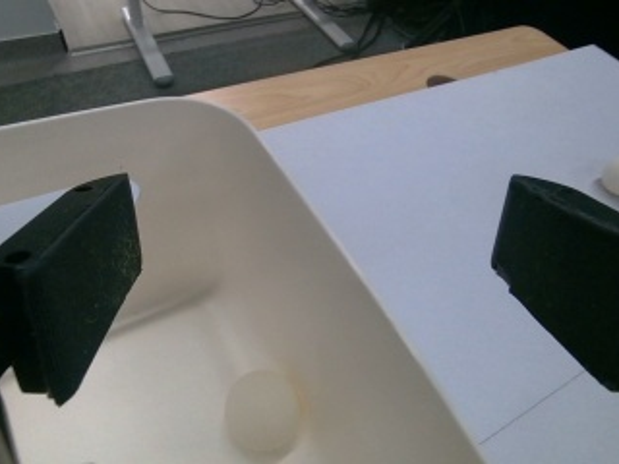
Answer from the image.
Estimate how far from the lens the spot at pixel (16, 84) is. around 1.407 m
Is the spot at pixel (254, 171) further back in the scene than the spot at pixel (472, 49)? no
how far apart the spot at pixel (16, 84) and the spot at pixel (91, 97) around 0.267 m
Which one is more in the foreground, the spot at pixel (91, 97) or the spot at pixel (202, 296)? the spot at pixel (202, 296)
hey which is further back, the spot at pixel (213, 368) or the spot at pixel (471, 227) the spot at pixel (471, 227)
